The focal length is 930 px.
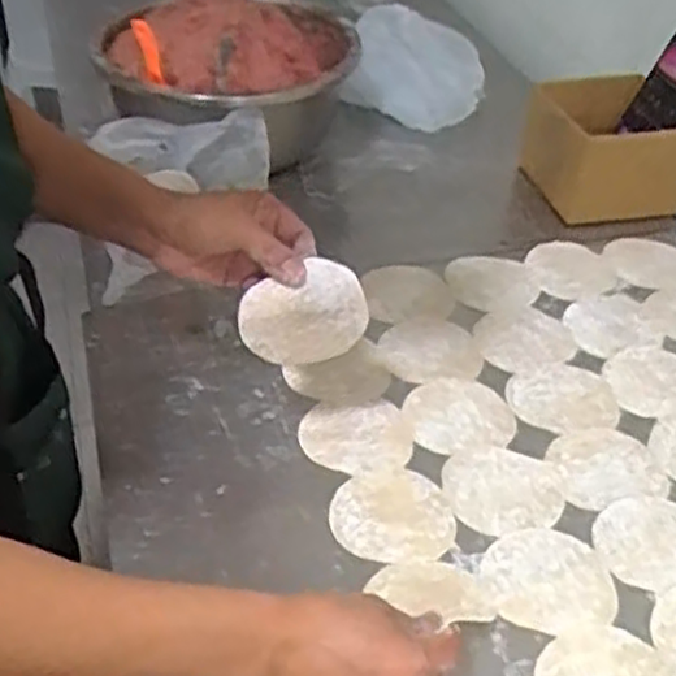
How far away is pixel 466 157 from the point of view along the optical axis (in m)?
1.03

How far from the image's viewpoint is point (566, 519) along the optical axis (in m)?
0.67

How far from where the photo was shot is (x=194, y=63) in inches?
37.53

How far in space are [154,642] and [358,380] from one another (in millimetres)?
350

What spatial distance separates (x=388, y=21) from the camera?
110.6cm

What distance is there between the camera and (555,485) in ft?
2.26

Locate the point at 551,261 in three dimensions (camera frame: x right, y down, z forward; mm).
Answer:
(203, -72, 887)

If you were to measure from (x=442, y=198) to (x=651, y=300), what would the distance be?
0.903 feet

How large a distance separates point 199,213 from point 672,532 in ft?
1.31

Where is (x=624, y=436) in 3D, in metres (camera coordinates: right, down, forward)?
(0.221, 0.075, 0.727)

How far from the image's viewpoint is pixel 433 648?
522 millimetres

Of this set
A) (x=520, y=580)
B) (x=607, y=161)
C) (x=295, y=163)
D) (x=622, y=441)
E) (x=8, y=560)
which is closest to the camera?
(x=8, y=560)

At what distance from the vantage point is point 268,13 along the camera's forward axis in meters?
0.98

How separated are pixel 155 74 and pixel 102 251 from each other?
0.18 m

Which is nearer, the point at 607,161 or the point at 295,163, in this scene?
the point at 607,161

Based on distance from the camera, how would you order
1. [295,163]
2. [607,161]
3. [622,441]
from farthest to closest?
[295,163] > [607,161] > [622,441]

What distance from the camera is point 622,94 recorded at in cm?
100.8

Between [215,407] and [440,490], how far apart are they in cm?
18.4

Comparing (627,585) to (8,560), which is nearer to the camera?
(8,560)

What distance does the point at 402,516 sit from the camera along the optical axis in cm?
66.3

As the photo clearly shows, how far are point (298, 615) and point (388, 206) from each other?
61.5 cm

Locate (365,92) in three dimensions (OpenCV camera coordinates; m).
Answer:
(0.032, -0.278, 1.047)

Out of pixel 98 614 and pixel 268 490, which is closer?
pixel 98 614
